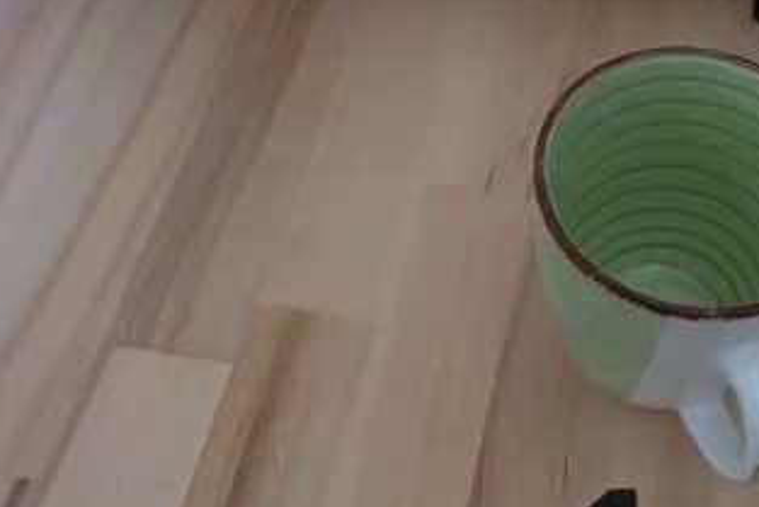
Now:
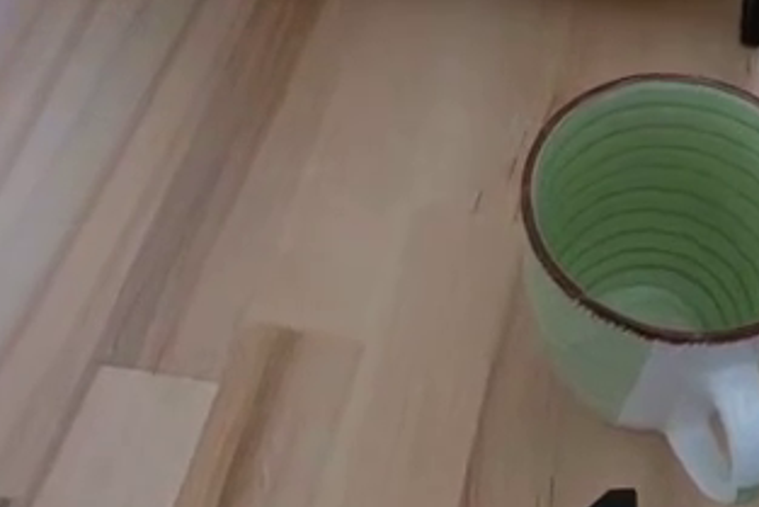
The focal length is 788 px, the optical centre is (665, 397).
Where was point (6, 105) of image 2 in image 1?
[16, 85]
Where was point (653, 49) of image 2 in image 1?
[665, 26]
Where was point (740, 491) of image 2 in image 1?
[756, 468]
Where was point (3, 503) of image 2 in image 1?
[21, 482]
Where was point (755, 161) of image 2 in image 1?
out of view
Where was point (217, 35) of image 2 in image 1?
[225, 13]
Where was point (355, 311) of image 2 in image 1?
[367, 291]
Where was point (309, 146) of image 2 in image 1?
[319, 126]
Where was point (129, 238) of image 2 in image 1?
[141, 219]
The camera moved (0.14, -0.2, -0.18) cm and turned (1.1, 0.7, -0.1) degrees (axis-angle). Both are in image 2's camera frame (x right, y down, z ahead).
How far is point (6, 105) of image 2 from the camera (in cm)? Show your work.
Same point in image 1: (16, 85)
Lens distortion: too large to triangulate
Depth by eye: about 31.1 cm
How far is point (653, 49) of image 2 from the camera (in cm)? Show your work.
Same point in image 1: (665, 26)
Lens distortion: small
With the camera's turn undone = (665, 26) rotated by (-1.1, -0.7, 0.1) degrees = (656, 44)
Disparity in y = 44 - 49 = -5 px, too small to triangulate
Depth by eye: about 37.3 cm
